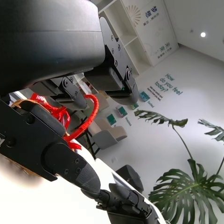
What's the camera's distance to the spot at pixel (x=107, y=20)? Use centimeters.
357
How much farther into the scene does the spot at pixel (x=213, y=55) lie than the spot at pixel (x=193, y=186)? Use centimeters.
185
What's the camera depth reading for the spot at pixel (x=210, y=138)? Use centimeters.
268
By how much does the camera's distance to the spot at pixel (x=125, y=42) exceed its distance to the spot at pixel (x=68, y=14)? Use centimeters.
370
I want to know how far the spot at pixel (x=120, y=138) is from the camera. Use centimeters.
311
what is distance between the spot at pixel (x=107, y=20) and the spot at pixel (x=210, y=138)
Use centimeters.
277
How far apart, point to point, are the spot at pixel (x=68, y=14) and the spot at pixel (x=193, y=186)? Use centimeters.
170
